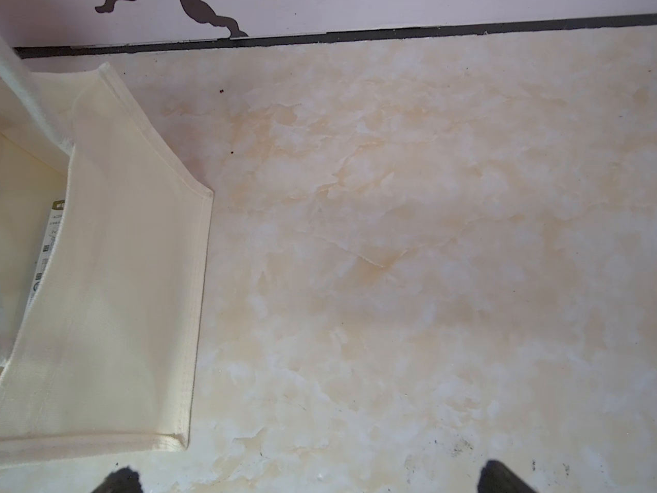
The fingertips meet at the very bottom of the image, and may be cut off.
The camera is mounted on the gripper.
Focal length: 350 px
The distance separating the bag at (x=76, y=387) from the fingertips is 181 mm.
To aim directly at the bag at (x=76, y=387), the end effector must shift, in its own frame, down.
